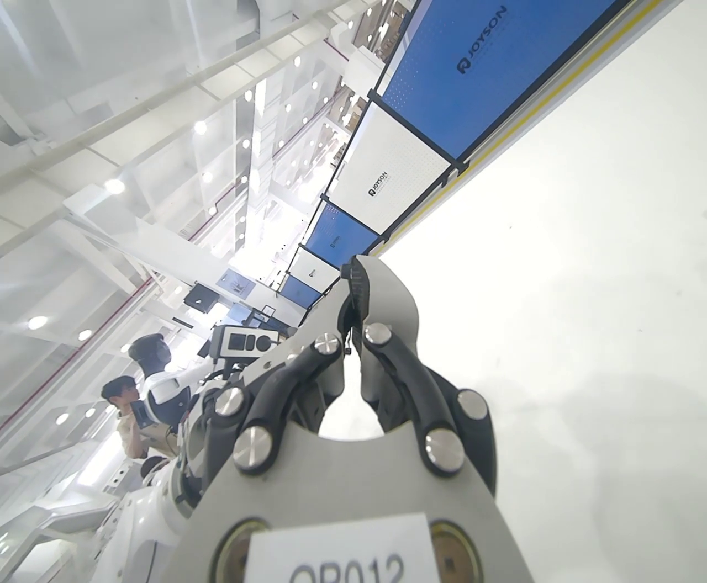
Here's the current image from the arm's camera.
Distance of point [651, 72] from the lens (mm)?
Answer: 256
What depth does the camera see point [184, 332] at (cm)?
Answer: 440.6
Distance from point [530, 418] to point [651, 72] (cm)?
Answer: 37.2
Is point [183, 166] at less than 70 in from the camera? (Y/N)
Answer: N
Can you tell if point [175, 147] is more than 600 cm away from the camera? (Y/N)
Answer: N
